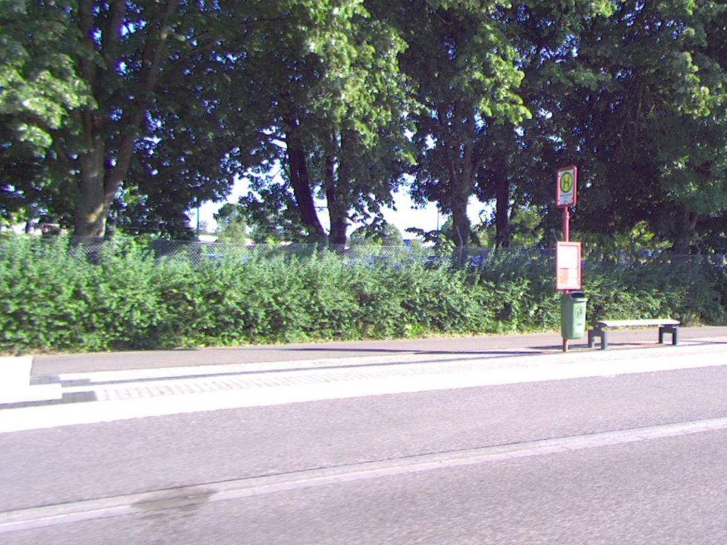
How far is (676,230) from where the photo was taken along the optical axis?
19.8 m

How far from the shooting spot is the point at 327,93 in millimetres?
11957

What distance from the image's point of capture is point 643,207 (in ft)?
71.7

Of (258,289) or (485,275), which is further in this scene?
(485,275)

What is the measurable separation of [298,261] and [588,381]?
647 cm

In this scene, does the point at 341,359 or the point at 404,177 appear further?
the point at 404,177

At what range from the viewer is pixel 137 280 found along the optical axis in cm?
1134

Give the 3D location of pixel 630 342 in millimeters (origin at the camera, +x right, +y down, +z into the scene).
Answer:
(4731, 1200, 11297)

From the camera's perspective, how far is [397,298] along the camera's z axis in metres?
13.1

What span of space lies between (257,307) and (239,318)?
47cm

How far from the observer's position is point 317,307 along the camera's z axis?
12595 mm

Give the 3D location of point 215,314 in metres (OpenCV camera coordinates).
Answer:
(-2.46, 0.67, 11.64)

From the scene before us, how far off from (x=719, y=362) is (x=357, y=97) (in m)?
7.39

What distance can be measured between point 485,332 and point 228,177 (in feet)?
21.5

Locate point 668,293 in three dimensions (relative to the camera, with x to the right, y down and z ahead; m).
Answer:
(7.70, 0.52, 15.97)

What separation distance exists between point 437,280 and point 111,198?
770 cm

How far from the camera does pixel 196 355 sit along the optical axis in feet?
31.9

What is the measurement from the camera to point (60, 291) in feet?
35.3

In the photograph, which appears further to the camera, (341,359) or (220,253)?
(220,253)

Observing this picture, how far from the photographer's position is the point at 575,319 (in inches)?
406

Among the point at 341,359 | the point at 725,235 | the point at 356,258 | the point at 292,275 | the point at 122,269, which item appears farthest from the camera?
the point at 725,235

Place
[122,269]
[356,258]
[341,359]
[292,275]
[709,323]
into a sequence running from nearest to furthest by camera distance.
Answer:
[341,359] < [122,269] < [292,275] < [356,258] < [709,323]

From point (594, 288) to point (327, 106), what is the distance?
7433mm
